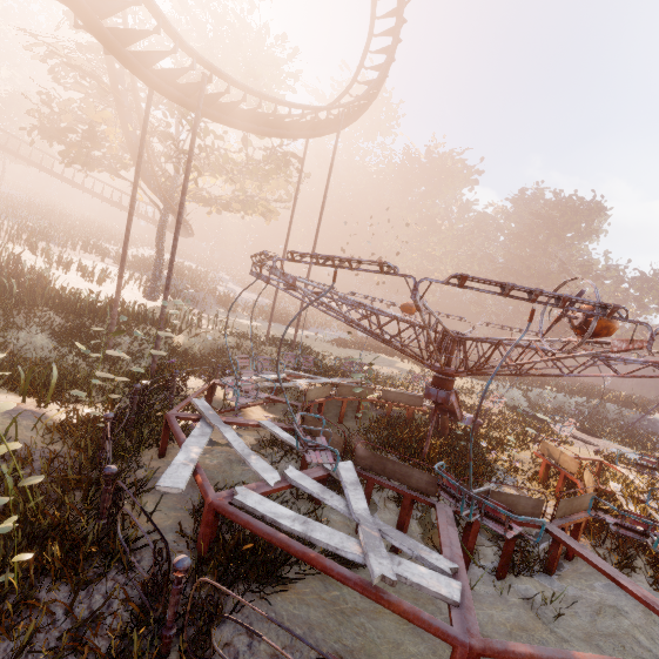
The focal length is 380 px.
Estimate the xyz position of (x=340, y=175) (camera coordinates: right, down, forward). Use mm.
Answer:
(1837, -25316, 63424)

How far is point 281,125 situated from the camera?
16899 mm

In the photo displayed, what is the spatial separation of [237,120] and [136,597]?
1513 centimetres

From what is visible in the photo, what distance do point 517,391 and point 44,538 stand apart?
81.4 ft

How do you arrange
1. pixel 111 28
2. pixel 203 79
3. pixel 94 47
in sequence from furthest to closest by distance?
pixel 94 47
pixel 203 79
pixel 111 28

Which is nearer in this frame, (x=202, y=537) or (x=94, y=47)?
(x=202, y=537)

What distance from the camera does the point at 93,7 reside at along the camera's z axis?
29.6 feet

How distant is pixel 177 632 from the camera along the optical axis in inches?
149

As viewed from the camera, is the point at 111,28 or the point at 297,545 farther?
the point at 111,28

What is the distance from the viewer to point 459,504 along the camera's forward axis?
4.65m

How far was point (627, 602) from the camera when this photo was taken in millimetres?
5456

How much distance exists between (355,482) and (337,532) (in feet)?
4.20

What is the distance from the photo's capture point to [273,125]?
52.8ft

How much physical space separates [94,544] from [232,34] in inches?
979

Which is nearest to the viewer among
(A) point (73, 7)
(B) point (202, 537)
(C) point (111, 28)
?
(B) point (202, 537)

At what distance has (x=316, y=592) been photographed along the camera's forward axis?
4.89m

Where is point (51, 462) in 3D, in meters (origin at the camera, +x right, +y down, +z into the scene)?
(-4.65, 2.23, 6.31)

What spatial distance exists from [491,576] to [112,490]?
5973mm

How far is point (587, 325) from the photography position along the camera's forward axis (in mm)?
4763

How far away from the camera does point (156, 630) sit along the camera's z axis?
3469mm

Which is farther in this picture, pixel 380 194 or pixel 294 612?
pixel 380 194

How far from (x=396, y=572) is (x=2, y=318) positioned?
14.7 metres

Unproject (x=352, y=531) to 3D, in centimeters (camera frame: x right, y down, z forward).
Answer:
(44, 375, 678)
